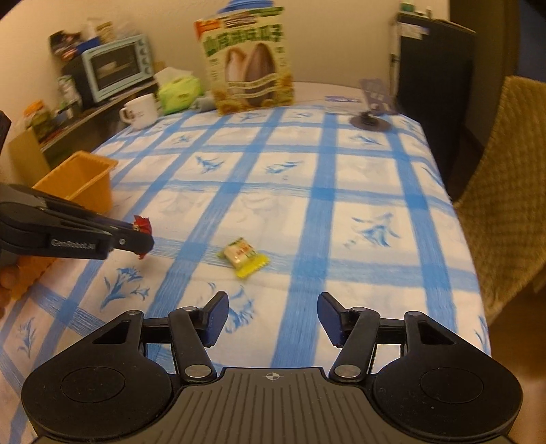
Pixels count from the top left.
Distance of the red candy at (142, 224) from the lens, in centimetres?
21.6 centimetres.
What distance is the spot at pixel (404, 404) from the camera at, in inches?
1.6 inches.
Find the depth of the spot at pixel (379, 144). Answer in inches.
14.9 inches.
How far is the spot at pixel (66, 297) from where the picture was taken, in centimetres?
21.1 centimetres.
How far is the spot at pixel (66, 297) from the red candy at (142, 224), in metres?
0.138 metres.
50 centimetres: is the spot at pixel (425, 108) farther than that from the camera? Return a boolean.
True
